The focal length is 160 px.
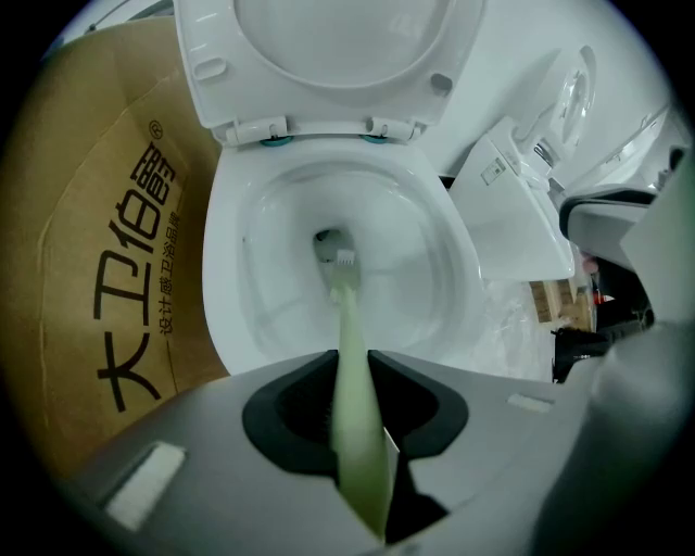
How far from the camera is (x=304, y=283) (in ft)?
0.972

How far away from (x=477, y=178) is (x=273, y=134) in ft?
2.356

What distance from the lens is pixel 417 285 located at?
0.264 meters

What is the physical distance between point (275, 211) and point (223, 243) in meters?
0.123

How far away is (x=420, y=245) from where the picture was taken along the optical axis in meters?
0.274

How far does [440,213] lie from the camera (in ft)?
0.731

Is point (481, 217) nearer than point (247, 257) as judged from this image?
No

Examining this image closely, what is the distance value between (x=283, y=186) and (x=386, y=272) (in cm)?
23.7

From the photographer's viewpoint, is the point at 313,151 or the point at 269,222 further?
the point at 269,222

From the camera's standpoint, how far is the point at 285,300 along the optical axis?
0.790ft

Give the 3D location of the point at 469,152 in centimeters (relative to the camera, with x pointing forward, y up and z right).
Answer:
(53.8, 55.2, 54.1)

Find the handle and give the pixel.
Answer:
[350,326]

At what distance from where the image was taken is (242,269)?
17.4 cm

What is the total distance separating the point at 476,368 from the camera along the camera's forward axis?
56.5 centimetres

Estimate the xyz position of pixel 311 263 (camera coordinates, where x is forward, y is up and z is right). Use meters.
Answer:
(0.339, 0.024, -0.081)

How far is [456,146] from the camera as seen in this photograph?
0.515 m

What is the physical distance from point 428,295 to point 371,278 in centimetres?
11.5

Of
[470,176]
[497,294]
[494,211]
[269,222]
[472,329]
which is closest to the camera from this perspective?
[472,329]
